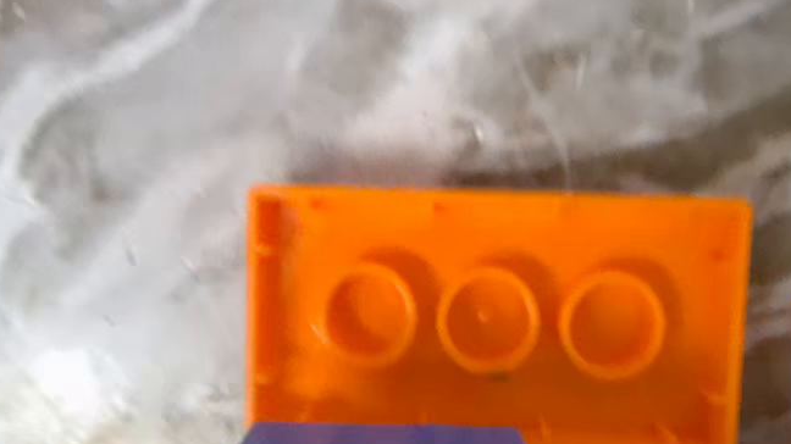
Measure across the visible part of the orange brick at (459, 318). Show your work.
Real size: about 6.4 cm
Edges: (250, 307), (743, 333)
Size in pixels = sqrt((743 - 250)^2 + (333 - 307)^2) = 494 px
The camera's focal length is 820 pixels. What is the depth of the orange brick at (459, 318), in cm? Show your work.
Distance = focal length * real size / size in pixels = 820 * 6.4 / 494 = 10.6 cm
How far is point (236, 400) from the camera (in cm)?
12.4
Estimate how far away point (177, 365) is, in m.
0.125
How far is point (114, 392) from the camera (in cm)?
12.6
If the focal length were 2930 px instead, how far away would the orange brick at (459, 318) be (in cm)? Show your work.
Distance = focal length * real size / size in pixels = 2930 * 6.4 / 494 = 38.0 cm
